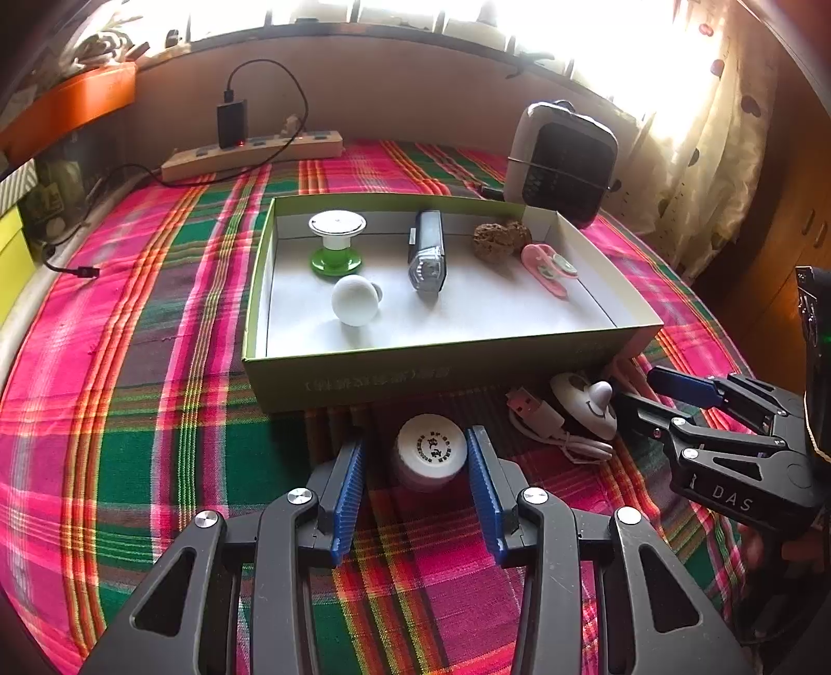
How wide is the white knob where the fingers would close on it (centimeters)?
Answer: 2.5
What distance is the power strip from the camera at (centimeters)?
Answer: 30.8
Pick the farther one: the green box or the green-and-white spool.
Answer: green-and-white spool
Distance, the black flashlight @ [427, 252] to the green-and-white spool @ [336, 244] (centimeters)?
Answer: 5.3
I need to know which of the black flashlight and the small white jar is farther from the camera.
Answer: black flashlight
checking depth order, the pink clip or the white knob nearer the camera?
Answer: white knob
